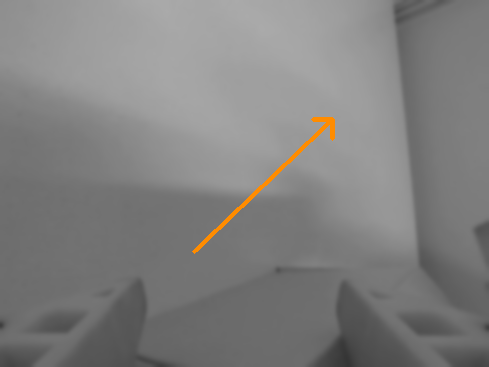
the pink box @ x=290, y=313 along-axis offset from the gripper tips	0.6 in.
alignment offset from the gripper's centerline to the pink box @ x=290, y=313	Right 0.7 in, down 1.0 in.
